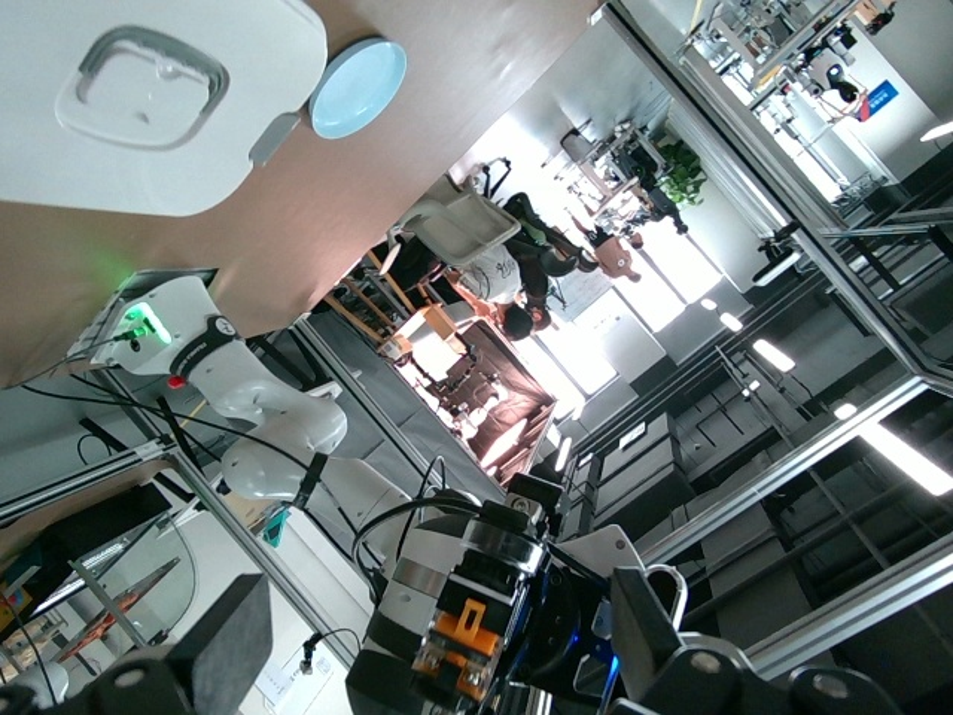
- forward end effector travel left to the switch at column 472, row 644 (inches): 2.5
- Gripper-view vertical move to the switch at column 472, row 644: down
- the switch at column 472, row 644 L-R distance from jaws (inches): right: 0.3
